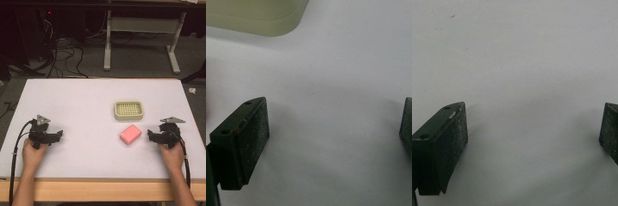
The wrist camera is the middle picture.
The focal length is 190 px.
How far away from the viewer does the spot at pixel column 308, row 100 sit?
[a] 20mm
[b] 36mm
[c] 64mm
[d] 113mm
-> d
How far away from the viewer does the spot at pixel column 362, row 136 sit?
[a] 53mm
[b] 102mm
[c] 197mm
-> b
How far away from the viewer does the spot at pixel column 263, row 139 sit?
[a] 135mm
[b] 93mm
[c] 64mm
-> b
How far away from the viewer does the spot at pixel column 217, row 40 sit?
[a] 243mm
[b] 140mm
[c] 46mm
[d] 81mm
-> b
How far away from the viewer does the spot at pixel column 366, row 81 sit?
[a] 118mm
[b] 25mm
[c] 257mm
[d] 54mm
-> a
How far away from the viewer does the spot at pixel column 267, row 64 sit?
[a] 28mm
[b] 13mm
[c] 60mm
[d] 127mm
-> d
